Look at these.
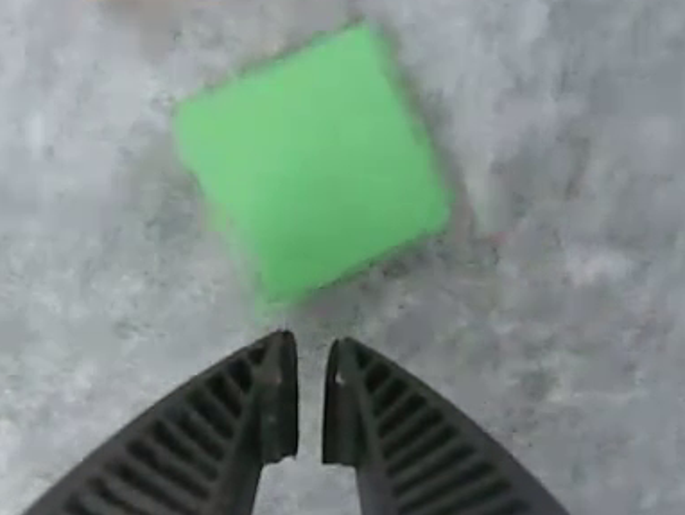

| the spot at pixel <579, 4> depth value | 14.0cm |
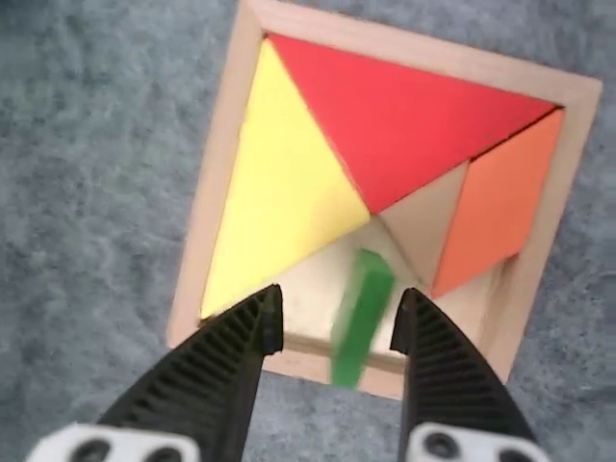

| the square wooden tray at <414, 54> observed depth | 14.3cm |
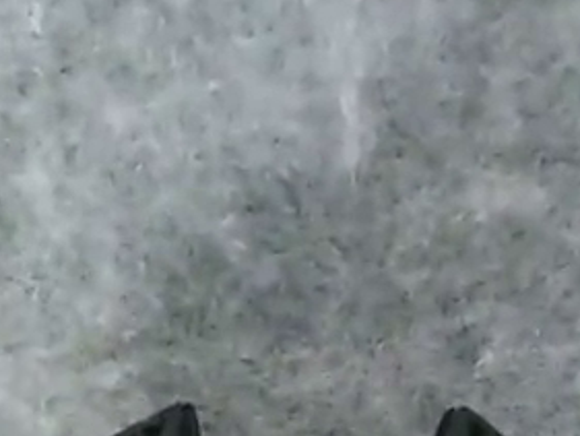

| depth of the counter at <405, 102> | 13.7cm |
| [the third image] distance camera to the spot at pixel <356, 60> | 13.6cm |
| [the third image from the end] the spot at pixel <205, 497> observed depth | 9.4cm |
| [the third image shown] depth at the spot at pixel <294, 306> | 13.5cm |
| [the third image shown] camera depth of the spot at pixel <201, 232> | 13.4cm |
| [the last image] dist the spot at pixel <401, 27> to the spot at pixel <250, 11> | 2.2cm |
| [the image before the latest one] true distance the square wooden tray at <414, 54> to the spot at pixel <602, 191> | 8.3cm |
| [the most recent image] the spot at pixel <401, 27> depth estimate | 13.7cm |
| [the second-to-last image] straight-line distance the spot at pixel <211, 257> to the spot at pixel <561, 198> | 12.1cm |
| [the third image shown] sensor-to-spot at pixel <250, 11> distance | 13.5cm |
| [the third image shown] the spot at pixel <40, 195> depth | 13.3cm |
